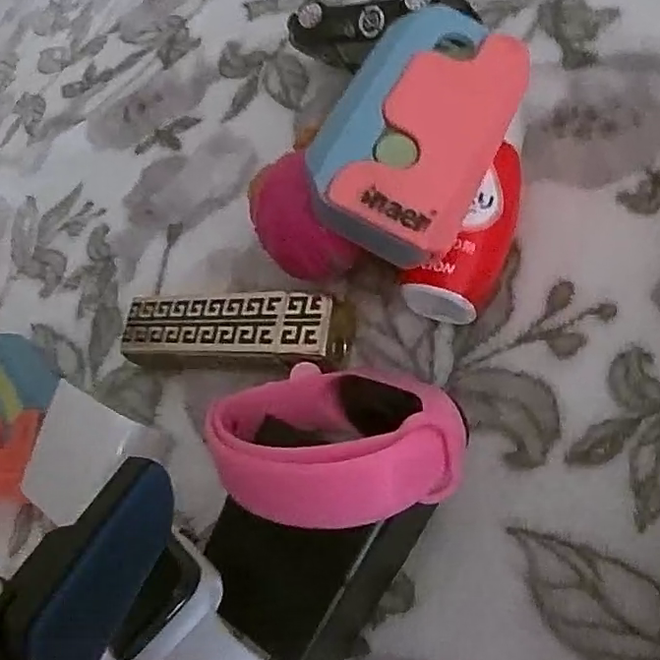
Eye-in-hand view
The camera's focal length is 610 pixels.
[request] To push the white cylinder at (211, 656) closer to the black toy car, which way in the camera image should the gripper shove it, left or right?
[reply] right
[request] If you moved straight from the lens to each object at the same pace, which trip, to the pink wristband or the gold patterned bar, would be slower?
[reply] the gold patterned bar
[request] Right or left: which direction should I push the white cylinder at (211, 656) to close its gap with the photo's centre line?
[reply] right
[request] If someone said the pink wristband is nearer the camera than the gold patterned bar, would they be wrong or right?
[reply] right
[request] Swiping on a touchscreen showing this image from the red bottle at (477, 233) straight over to the black toy car, would the swipe go right or left?
[reply] left
[request] Tallying items from right to left across the image, does the gold patterned bar get tallied before the red bottle at (477, 233)?
[reply] no
